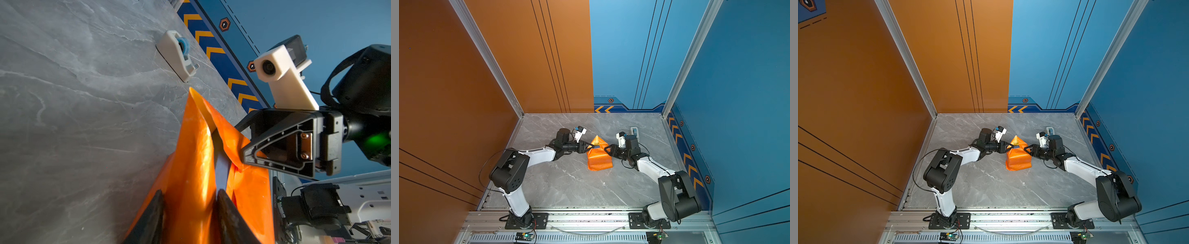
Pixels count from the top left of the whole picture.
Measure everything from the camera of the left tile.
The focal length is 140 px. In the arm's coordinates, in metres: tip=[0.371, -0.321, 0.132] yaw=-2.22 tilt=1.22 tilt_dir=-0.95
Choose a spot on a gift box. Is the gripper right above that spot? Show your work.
Gift box: at (221, 168)
Where the gripper would land: (189, 198)
Offset right in the picture ≈ 0.026 m
Offset up in the picture ≈ 0.022 m
Picture right, in the arm's axes = (cos(yaw), sin(yaw)) = (cos(-2.22), sin(-2.22)) = (-0.605, -0.797)
Picture up, in the arm's axes = (-sin(yaw), cos(yaw)) = (0.797, -0.605)
Move = offset right × picture right + offset up × picture up = 0.026 × (-0.605, -0.797) + 0.022 × (0.797, -0.605) = (0.002, -0.034) m
Target = tip + move = (0.371, -0.321) + (0.002, -0.034) = (0.373, -0.355) m
Length of the move = √(0.002² + (-0.034)²) = 0.034 m
Lined up (within 0.02 m)? 0.034 ≥ 0.02, so no
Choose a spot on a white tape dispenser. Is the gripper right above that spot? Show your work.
White tape dispenser: at (178, 55)
Where the gripper would land: (189, 198)
Offset right in the picture ≈ 0.026 m, ignoring height (the point only appears left of the landing spot because of the viewpoint)
Offset up in the picture ≈ 0.308 m
Picture right, in the arm's axes = (cos(yaw), sin(yaw)) = (cos(-2.22), sin(-2.22)) = (-0.605, -0.797)
Picture up, in the arm's axes = (-sin(yaw), cos(yaw)) = (0.797, -0.605)
Move = offset right × picture right + offset up × picture up = 0.026 × (-0.605, -0.797) + 0.308 × (0.797, -0.605) = (0.230, -0.207) m
Target = tip + move = (0.371, -0.321) + (0.230, -0.207) = (0.601, -0.528) m
Length of the move = √(0.230² + (-0.207)²) = 0.309 m
Lined up (within 0.02 m)? 0.309 ≥ 0.02, so no
